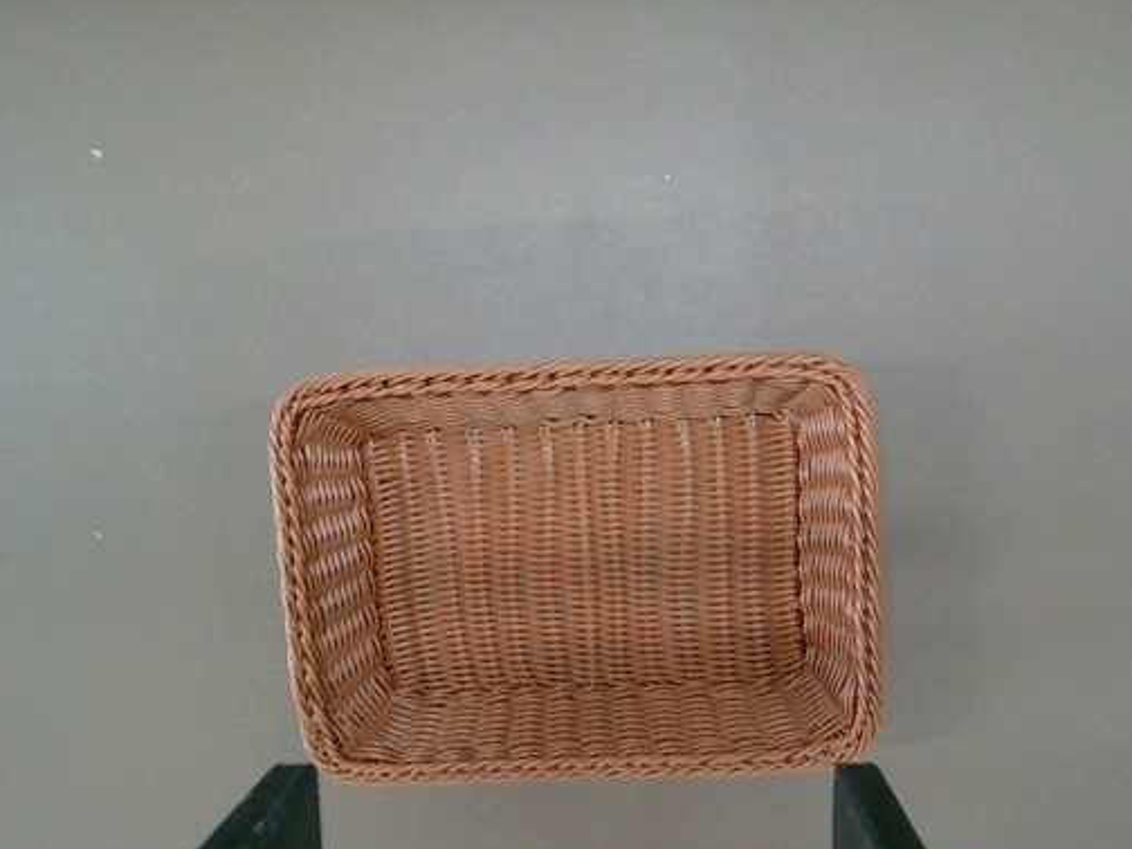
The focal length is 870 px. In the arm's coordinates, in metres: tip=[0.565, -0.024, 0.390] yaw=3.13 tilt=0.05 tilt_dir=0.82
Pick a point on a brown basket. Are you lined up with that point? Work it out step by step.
Brown basket: at (564, 569)
Where the gripper would land: (639, 476)
Gap right in the image ≈ -0.048 m
Gap up in the image ≈ -0.059 m
Image right, in the arm's axes = (cos(yaw), sin(yaw)) = (cos(3.13), sin(3.13)) = (-1.000, 0.012)
Image up, in the arm's axes = (-sin(yaw), cos(yaw)) = (-0.012, -1.000)
Move = gap right · image right + gap up · image up = -0.048 · (-1.000, 0.012) + (-0.059) · (-0.012, -1.000) = (0.049, 0.058) m
Target = tip + move = (0.565, -0.024) + (0.049, 0.058) = (0.614, 0.034) m
Distance to move = √(0.049² + 0.058²) = 0.076 m
Lined up (within 0.02 m)? 0.076 ≥ 0.02, so no
